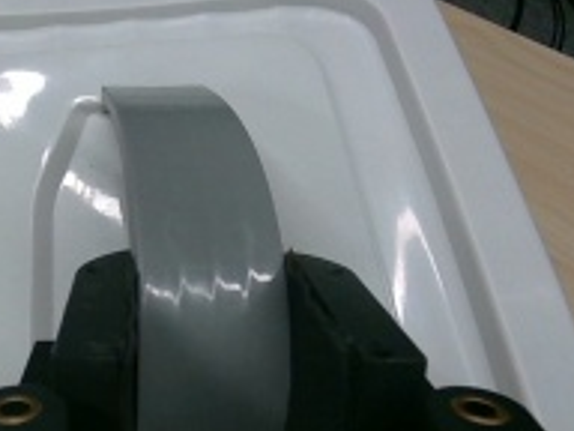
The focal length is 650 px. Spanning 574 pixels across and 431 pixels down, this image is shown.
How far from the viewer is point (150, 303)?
3.76 inches

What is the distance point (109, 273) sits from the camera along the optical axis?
0.319 ft

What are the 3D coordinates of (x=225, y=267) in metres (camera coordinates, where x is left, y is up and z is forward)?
(0.010, -0.008, 0.104)

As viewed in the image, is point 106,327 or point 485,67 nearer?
point 106,327

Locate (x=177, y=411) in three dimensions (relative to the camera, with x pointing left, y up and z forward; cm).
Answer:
(1.6, -2.9, 9.4)

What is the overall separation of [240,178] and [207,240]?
2.2 cm

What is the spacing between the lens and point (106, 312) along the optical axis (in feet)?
0.271

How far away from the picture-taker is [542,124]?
0.359 meters

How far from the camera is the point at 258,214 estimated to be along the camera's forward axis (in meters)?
0.117

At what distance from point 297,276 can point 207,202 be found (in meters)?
0.026

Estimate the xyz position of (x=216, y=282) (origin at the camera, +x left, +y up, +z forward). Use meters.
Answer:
(0.011, -0.011, 0.101)

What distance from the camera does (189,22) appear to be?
0.215m

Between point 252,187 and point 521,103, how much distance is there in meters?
0.274

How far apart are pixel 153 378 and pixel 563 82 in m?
0.337

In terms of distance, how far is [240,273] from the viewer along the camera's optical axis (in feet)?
0.340

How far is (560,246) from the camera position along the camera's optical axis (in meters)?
0.320

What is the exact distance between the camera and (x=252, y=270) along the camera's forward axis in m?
0.105

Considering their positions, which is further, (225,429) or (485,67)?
(485,67)

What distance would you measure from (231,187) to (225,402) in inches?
1.70
